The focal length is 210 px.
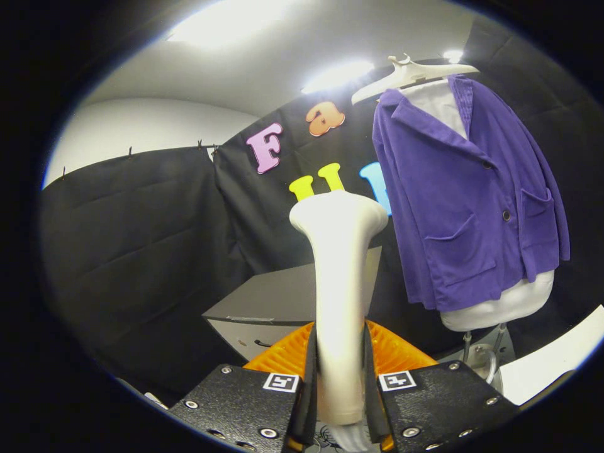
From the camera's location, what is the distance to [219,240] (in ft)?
3.98

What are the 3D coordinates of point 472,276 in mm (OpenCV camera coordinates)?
(360, 123, 318)

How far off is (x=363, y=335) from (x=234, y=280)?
1216 millimetres

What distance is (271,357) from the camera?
0.09 metres

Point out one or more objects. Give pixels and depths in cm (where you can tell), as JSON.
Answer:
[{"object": "white hanger", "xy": [411, 75]}, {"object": "garment steamer", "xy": [340, 283], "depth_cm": 12.1}, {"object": "purple jacket", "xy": [470, 195], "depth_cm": 30.4}, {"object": "mannequin torso", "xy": [498, 306], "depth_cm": 27.1}]

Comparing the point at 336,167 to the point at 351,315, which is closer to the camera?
the point at 351,315

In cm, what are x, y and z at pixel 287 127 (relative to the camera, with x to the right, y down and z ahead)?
(-11.2, -67.4, 109.9)

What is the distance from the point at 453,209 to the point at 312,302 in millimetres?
358

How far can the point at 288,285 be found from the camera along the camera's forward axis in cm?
52.8

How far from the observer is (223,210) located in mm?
1293

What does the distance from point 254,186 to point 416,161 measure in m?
1.01

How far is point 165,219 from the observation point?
0.97 meters

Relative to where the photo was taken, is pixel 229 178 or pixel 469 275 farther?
pixel 229 178

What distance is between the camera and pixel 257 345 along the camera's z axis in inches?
17.30

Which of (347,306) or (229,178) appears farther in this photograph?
(229,178)

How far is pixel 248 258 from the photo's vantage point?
1.29m

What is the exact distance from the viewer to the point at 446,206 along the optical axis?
33.6 centimetres

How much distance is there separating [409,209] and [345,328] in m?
0.37
